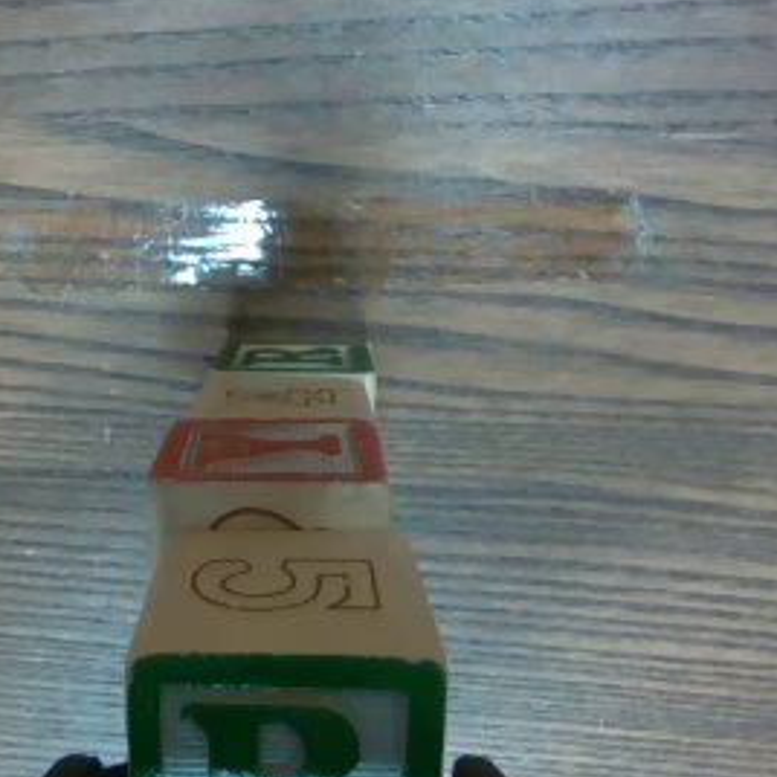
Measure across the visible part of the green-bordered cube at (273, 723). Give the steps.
Real span ≈ 3.0 cm
Edge pixels: (129, 723), (442, 723)
Apparent span = 442 − 129 = 313 px
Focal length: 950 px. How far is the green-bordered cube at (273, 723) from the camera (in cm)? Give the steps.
Distance = focal length × real span / apparent span = 950 × 3.0 / 313 = 9.1 cm
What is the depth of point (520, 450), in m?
0.203
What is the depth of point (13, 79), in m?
0.185
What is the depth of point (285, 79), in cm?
18.2
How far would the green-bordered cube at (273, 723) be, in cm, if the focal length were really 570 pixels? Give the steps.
Distance = focal length × real span / apparent span = 570 × 3.0 / 313 = 5.5 cm
